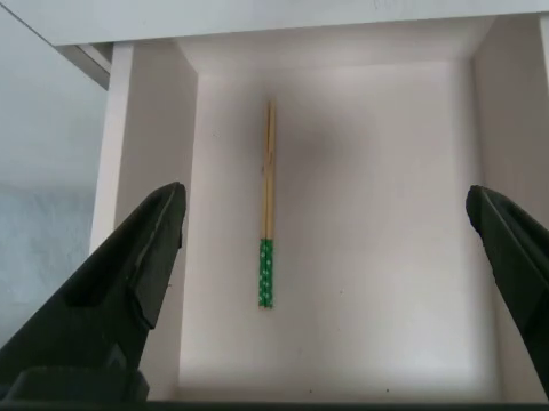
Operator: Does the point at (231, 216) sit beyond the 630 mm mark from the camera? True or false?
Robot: false
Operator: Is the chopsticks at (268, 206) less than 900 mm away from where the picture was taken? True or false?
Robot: true
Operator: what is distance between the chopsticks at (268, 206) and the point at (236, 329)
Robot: about 135 mm
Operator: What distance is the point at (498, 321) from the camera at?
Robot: about 345 mm
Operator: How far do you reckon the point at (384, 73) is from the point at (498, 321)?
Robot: about 281 mm
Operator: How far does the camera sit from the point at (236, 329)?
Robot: about 398 mm
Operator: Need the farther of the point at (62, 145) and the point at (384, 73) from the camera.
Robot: the point at (62, 145)
